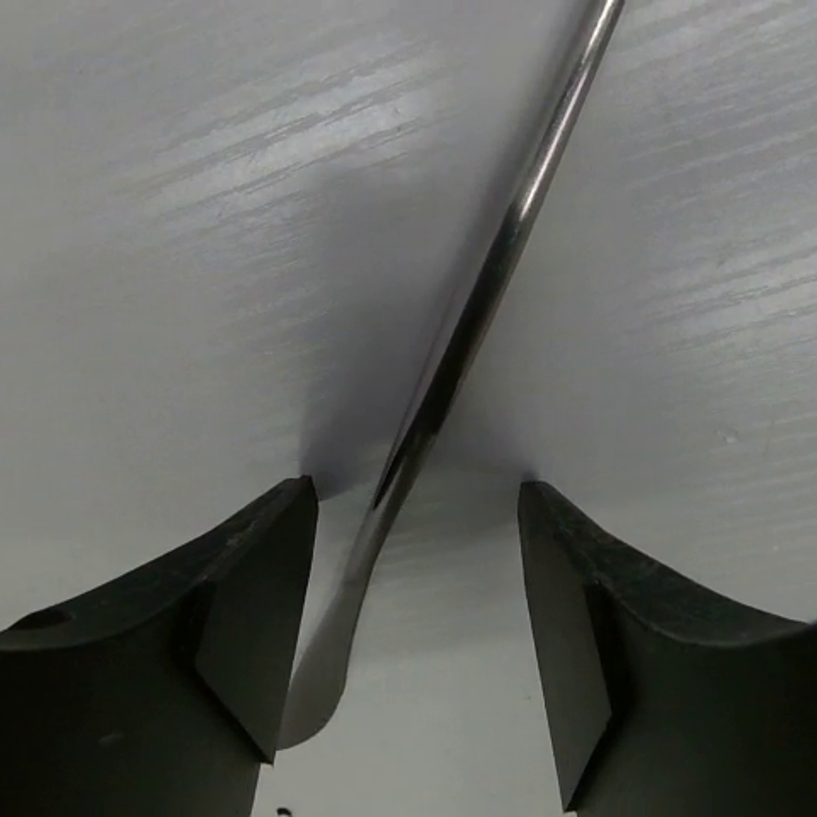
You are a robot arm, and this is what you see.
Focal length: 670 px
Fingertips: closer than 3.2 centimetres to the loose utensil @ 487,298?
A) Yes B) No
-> B
